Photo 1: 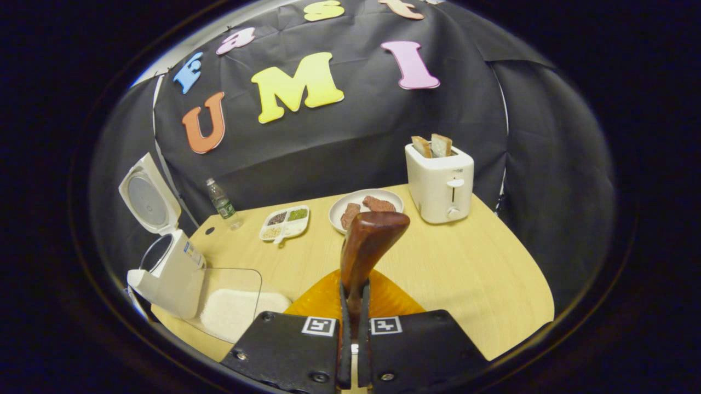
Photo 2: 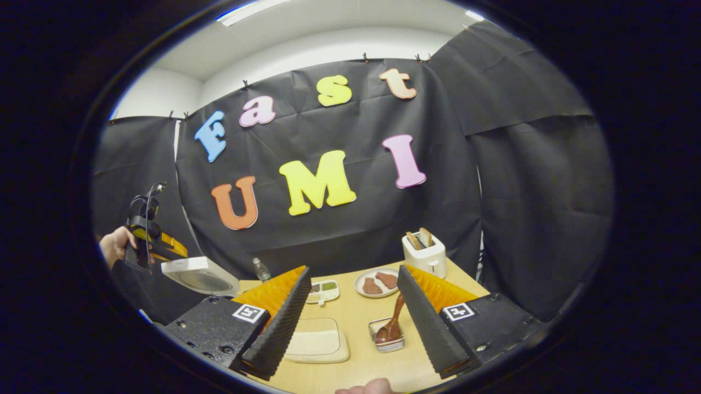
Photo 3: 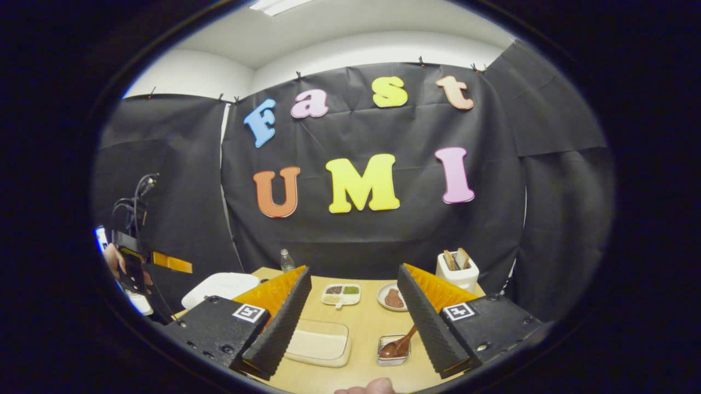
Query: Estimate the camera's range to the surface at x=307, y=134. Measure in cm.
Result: approximately 94.2 cm
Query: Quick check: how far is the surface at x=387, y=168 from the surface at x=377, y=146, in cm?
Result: approximately 15.0 cm
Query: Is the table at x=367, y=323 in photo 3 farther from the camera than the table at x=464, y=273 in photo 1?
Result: yes
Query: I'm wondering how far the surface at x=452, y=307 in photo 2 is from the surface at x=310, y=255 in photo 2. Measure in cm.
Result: approximately 90.7 cm
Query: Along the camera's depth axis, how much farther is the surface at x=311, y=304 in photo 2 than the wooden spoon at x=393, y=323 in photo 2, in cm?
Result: approximately 26.0 cm
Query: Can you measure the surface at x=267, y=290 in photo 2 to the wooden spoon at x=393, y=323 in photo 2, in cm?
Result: approximately 39.1 cm
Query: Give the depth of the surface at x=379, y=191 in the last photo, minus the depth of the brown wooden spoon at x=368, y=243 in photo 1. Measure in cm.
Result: 77.7 cm
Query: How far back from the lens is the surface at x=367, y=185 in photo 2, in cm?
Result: approximately 89.3 cm
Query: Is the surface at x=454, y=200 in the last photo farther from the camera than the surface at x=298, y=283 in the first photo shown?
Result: yes
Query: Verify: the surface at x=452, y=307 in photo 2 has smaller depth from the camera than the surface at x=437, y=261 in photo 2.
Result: yes
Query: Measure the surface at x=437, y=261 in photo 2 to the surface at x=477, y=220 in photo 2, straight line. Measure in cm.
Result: approximately 62.5 cm
